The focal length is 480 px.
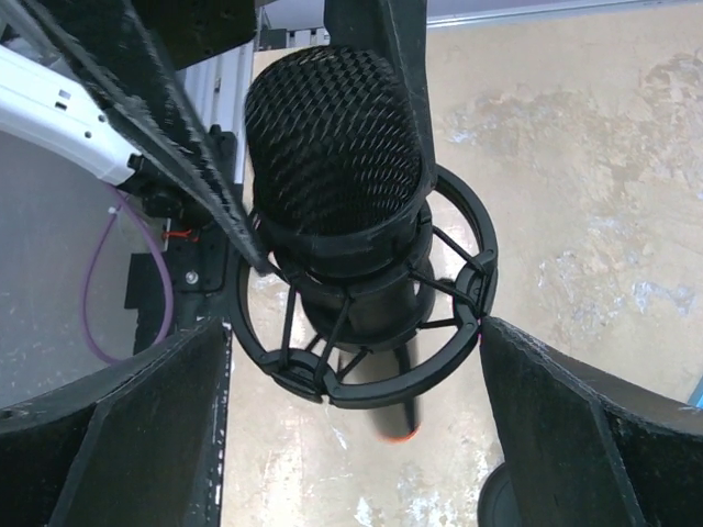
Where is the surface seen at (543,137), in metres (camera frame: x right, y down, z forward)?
(0.214, -0.140, 0.531)

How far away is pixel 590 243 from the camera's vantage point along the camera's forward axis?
487 mm

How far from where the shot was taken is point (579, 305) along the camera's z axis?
46.9 cm

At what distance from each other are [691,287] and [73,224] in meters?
0.687

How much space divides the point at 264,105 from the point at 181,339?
0.062 m

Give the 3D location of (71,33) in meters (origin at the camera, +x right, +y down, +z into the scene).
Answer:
(-0.060, -0.049, 0.102)

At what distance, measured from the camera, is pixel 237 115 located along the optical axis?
601mm

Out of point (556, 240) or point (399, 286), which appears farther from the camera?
point (556, 240)

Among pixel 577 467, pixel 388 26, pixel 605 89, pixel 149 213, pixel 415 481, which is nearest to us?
pixel 577 467

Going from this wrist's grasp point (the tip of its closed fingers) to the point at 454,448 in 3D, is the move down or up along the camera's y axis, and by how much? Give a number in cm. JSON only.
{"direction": "down", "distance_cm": 14.7}

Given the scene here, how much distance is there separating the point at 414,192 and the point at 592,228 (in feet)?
1.423

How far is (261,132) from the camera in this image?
119 mm

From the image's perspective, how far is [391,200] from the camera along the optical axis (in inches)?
4.87

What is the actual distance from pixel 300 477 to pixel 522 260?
1.019 feet

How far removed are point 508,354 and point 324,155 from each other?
6.9 cm

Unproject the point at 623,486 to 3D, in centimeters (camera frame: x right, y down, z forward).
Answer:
(4.1, 3.4, 7.1)

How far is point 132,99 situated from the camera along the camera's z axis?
0.113m

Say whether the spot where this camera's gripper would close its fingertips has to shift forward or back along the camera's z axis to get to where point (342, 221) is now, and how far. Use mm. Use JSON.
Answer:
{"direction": "back", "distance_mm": 24}

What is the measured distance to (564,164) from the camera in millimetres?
518

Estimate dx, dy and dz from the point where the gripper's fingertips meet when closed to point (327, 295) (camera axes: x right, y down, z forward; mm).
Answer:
(-5, -19, -12)

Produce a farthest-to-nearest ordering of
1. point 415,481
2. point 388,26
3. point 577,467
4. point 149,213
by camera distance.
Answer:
point 149,213, point 415,481, point 388,26, point 577,467

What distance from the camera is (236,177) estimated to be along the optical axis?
1.889ft

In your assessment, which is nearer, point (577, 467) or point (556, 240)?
point (577, 467)

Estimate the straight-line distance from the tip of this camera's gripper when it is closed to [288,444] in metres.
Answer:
0.362

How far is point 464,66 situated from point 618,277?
302mm

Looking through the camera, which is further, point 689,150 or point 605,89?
point 605,89

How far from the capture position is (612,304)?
1.525 ft
